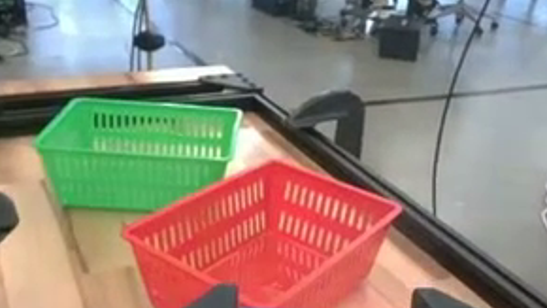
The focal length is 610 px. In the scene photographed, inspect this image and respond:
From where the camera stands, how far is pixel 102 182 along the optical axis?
478 mm

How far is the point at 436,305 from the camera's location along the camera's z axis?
93mm

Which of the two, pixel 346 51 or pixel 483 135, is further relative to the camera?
pixel 346 51

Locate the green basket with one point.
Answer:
(140,146)

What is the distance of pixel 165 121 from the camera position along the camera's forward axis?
561 mm

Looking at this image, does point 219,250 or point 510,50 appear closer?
point 219,250

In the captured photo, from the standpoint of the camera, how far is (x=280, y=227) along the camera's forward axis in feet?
1.529

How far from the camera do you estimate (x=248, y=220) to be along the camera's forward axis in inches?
17.85

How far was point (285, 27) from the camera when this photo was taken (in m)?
4.593

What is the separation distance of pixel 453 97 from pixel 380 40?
782 millimetres

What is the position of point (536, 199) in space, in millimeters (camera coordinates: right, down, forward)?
(1059, 184, 2436)

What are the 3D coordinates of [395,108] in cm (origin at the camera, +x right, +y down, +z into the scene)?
(64.8, -23.6, 327.5)

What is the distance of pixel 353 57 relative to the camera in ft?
13.134

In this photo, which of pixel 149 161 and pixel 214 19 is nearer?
pixel 149 161

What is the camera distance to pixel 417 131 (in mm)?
3008

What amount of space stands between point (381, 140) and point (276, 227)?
8.075 ft

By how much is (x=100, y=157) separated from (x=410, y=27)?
3826 mm

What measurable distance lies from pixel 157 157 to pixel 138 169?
0.062 feet
